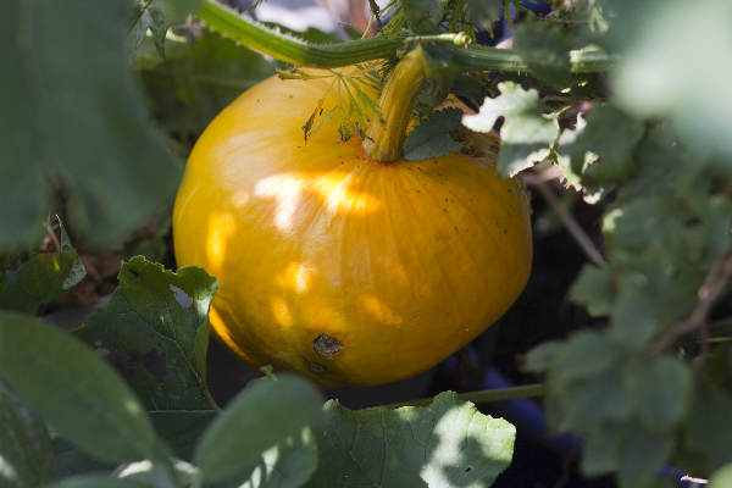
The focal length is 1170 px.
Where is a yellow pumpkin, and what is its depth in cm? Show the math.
Pixel: (344, 243)
Edge pixels: (181, 187), (513, 301)
Span in pixels = sqrt((513 - 181)^2 + (301 - 187)^2) = 351 px
True span ≈ 25.8 cm
Depth = focal length * true span / span in pixels = 1170 * 25.8 / 351 = 86.0 cm
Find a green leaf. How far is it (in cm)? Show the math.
Pixel: (157, 333)
Edge pixels: (140, 256), (176, 409)
Span in pixels = sqrt((176 - 140)^2 + (409 - 256)^2) = 157 px
True span ≈ 11.3 cm
Depth = focal length * true span / span in pixels = 1170 * 11.3 / 157 = 84.2 cm
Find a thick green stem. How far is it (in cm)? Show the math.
Pixel: (484, 395)
Edge pixels: (375, 408), (543, 389)
Span in pixels = sqrt((543 - 375)^2 + (408 - 389)^2) = 169 px
True span ≈ 12.5 cm
Depth = focal length * true span / span in pixels = 1170 * 12.5 / 169 = 86.5 cm
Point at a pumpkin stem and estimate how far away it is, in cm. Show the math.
Pixel: (395, 107)
Edge pixels: (377, 160), (419, 46)
Span in pixels = sqrt((419 - 377)^2 + (160 - 46)^2) = 121 px
True span ≈ 8.6 cm
Depth = focal length * true span / span in pixels = 1170 * 8.6 / 121 = 83.2 cm
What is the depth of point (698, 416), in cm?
60.6
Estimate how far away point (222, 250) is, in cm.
86.6
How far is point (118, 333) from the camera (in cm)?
85.5
